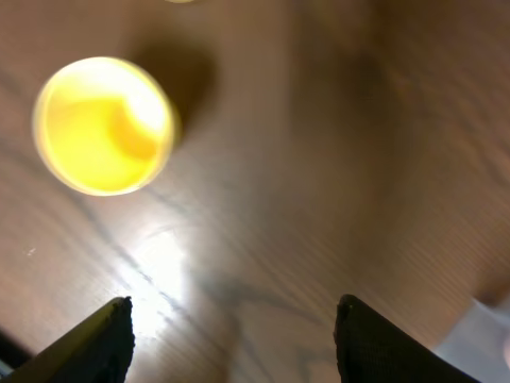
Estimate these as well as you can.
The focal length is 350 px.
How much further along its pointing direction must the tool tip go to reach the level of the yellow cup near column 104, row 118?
It's 191 mm.
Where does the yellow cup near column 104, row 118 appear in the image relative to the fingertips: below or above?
The yellow cup near column 104, row 118 appears above the fingertips in the image.
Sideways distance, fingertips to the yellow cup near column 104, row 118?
93 mm left, roughly.
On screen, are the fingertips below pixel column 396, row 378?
No.
